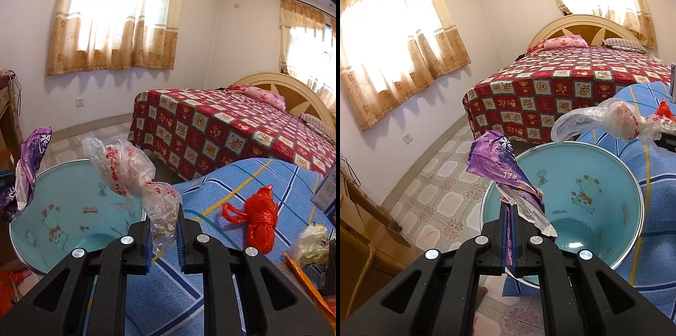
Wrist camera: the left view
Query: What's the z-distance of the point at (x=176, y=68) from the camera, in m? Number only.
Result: 2.00
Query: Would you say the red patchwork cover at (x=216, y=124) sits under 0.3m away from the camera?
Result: no
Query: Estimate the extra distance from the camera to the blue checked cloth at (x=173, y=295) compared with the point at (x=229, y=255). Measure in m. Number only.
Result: 0.05
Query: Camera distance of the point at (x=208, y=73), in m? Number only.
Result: 2.51
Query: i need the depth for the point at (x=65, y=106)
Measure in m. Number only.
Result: 1.27
